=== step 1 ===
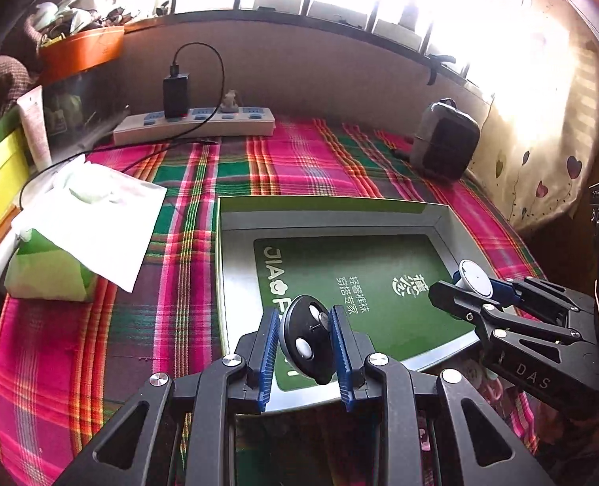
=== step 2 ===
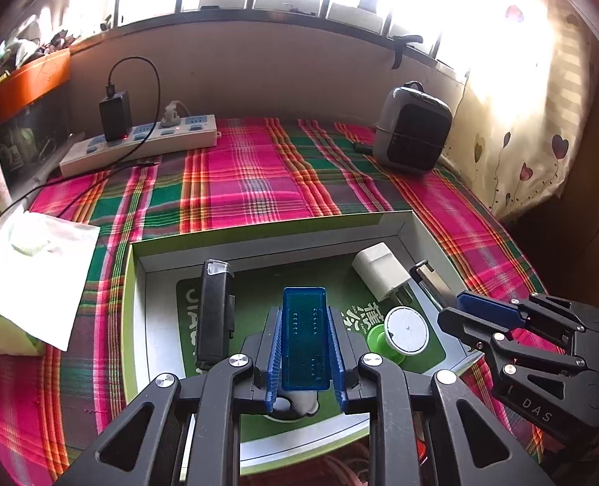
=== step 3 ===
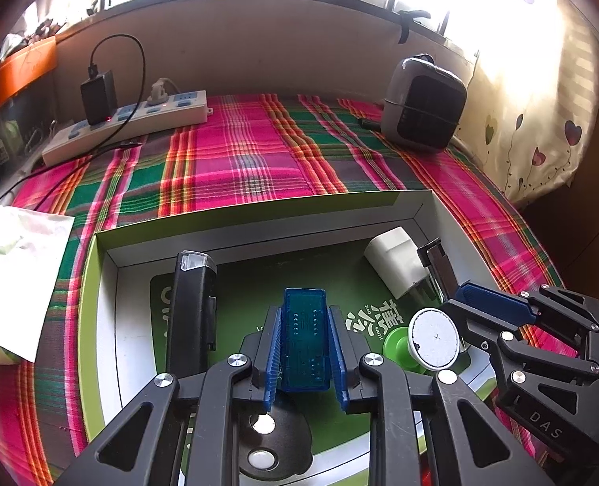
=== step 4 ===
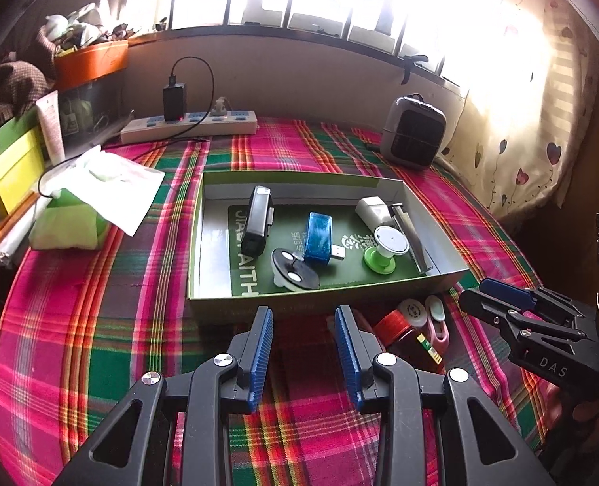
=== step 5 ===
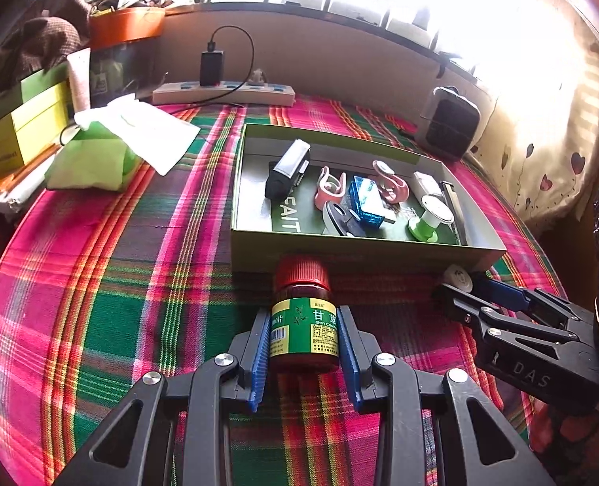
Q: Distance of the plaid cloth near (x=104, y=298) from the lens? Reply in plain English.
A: Looking through the camera, the plaid cloth near (x=104, y=298) is about 11.0 centimeters away.
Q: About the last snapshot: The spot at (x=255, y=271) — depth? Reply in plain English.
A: In camera coordinates, the spot at (x=255, y=271) has a depth of 14.4 centimeters.
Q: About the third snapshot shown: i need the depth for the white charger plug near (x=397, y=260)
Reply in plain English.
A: Looking through the camera, the white charger plug near (x=397, y=260) is about 14.2 centimeters away.
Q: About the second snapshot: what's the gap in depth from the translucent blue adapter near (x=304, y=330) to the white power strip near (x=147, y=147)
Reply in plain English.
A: Compared with the translucent blue adapter near (x=304, y=330), the white power strip near (x=147, y=147) is farther from the lens by 15.6 centimeters.
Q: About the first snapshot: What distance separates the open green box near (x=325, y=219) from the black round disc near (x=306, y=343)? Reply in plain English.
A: Measured point to point, the open green box near (x=325, y=219) and the black round disc near (x=306, y=343) are 13.0 centimeters apart.
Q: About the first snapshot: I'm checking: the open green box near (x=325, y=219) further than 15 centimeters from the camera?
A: Yes
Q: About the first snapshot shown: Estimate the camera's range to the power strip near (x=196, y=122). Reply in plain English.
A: The depth of the power strip near (x=196, y=122) is 30.0 centimeters.
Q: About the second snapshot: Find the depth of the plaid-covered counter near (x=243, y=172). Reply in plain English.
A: From where the picture was taken, the plaid-covered counter near (x=243, y=172) is about 27.6 centimeters away.
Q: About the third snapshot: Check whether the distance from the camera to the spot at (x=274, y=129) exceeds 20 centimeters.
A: Yes
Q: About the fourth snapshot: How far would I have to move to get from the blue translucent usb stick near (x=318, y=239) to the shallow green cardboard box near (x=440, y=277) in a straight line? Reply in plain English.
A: The actual distance between the blue translucent usb stick near (x=318, y=239) and the shallow green cardboard box near (x=440, y=277) is close to 11.4 centimeters.
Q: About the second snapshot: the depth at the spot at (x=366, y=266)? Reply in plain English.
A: From where the picture was taken, the spot at (x=366, y=266) is about 18.5 centimeters away.
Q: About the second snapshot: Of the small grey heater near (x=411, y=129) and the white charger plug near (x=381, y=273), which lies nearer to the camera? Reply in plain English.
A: Of the small grey heater near (x=411, y=129) and the white charger plug near (x=381, y=273), nearest the camera position is the white charger plug.
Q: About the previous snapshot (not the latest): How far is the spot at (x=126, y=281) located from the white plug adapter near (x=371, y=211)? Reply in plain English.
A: The distance from the spot at (x=126, y=281) to the white plug adapter near (x=371, y=211) is 24.6 centimeters.
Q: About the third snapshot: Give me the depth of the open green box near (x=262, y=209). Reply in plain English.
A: The distance from the camera to the open green box near (x=262, y=209) is 13.8 centimeters.
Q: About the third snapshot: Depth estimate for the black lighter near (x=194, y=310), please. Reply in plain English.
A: The black lighter near (x=194, y=310) sits 10.0 centimeters from the camera.
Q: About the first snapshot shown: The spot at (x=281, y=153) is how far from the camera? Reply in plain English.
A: The camera is separated from the spot at (x=281, y=153) by 31.5 centimeters.
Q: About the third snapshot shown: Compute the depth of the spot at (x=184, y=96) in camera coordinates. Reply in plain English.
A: Relative to the camera, the spot at (x=184, y=96) sits at a depth of 27.0 centimeters.
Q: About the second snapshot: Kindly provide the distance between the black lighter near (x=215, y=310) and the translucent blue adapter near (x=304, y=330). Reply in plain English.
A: A string stretched from the black lighter near (x=215, y=310) to the translucent blue adapter near (x=304, y=330) would measure 5.5 centimeters.
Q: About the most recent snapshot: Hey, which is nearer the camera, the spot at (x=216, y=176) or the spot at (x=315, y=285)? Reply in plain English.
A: Of the spot at (x=216, y=176) and the spot at (x=315, y=285), nearest the camera position is the spot at (x=315, y=285).
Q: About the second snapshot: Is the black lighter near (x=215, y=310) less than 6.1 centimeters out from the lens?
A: No
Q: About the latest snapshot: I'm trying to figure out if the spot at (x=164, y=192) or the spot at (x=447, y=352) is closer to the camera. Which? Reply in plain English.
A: Of the two, the spot at (x=164, y=192) and the spot at (x=447, y=352), the one nearest the camera is the spot at (x=447, y=352).
